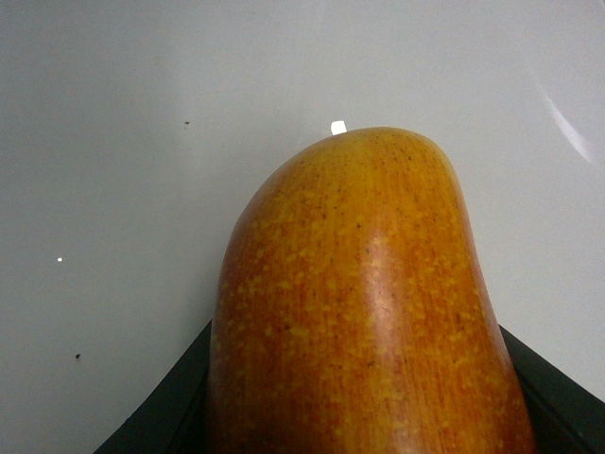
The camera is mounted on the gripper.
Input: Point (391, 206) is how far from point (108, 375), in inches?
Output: 3.3in
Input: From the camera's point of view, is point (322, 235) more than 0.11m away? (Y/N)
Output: N
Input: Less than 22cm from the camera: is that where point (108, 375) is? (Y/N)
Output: Y
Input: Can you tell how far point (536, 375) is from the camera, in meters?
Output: 0.071m
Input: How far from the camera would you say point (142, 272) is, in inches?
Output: 4.1in
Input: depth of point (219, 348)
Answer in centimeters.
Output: 6.4cm
